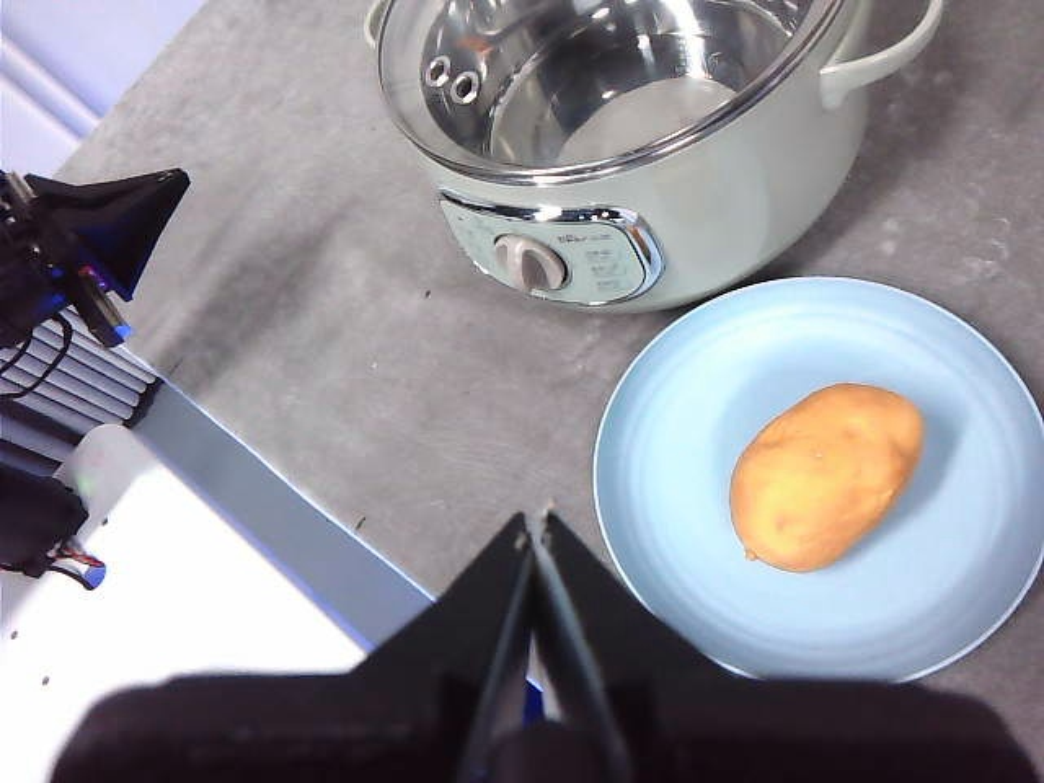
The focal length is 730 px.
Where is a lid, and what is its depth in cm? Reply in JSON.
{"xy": [491, 74], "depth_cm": 45.2}
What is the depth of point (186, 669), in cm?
44.2
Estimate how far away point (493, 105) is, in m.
0.46
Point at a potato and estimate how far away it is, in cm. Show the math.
Position in the image: (827, 473)
Opposite edges: (746, 551), (902, 395)
Size in pixels = sqrt((902 - 746)^2 + (551 - 395)^2) = 221 px
True size ≈ 9.4 cm
Depth = focal length * true size / size in pixels = 730 * 9.4 / 221 = 31.0 cm
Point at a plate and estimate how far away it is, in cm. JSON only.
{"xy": [685, 424], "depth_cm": 39.2}
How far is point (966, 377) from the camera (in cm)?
34.7
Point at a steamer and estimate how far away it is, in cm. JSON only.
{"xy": [767, 196], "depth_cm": 34.7}
